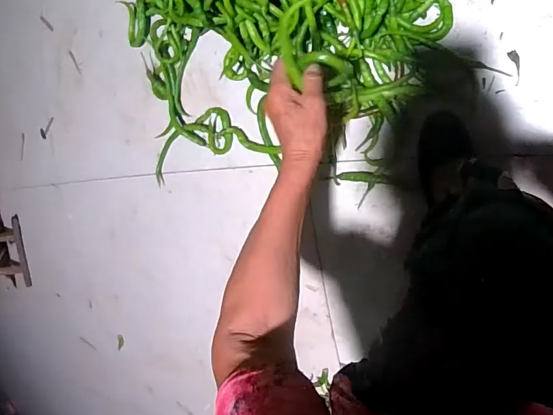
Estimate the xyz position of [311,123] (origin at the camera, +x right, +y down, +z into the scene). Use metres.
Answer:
(0.035, -0.090, 0.448)

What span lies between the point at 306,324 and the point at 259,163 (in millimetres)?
318

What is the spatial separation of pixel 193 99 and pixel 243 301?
1.607ft

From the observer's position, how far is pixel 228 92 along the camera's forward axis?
28.92 inches

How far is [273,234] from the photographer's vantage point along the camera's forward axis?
1.445 ft

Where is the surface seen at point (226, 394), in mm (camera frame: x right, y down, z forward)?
(-51, 156, 337)

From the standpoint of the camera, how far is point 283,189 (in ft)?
1.483

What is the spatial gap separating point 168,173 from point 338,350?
49.9cm

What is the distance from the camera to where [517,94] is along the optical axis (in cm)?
51.9

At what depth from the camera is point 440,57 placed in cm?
54.9

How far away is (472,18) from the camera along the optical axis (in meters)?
0.518

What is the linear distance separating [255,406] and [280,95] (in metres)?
0.315

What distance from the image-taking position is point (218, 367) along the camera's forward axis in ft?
1.302

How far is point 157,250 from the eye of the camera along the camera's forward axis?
3.216 feet

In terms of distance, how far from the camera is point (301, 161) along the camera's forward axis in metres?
0.452

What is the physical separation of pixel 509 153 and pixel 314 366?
0.572 m

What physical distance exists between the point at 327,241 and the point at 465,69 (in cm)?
37.3

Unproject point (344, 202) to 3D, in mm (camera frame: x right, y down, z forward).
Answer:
(113, -7, 695)
